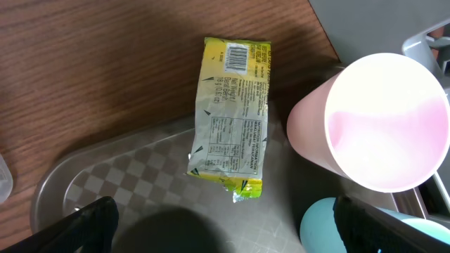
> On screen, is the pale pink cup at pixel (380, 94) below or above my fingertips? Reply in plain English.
In the picture, the pale pink cup at pixel (380, 94) is above the fingertips.
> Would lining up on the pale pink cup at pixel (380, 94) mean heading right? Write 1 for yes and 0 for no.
1
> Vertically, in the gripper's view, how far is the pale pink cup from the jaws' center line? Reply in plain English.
Nudge it 1.2 inches up.
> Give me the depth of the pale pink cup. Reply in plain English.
Approximately 5.4 inches.
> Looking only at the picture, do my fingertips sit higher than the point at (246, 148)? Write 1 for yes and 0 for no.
0.
